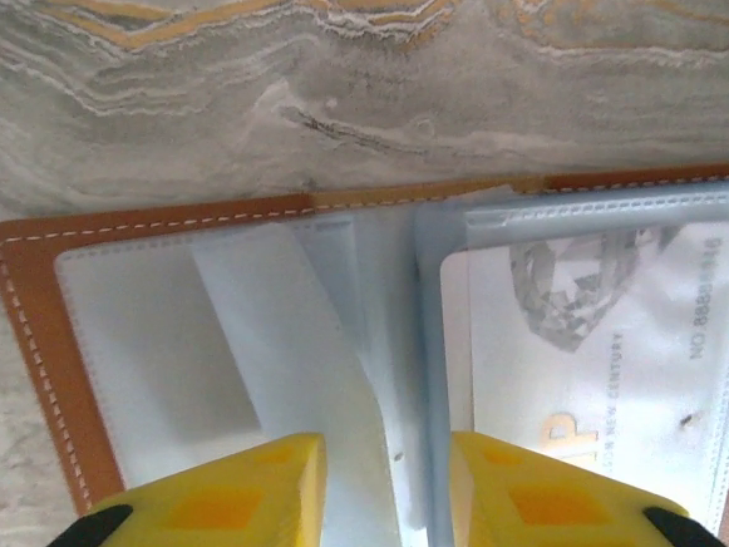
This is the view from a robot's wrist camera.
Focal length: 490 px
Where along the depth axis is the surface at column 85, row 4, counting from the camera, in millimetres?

82

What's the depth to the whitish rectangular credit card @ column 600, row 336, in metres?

0.091

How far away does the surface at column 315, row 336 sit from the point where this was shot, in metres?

0.095

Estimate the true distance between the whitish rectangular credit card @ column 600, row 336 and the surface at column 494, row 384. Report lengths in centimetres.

2.2

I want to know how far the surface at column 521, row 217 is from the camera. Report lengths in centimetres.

8.3

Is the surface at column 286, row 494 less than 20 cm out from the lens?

Yes.

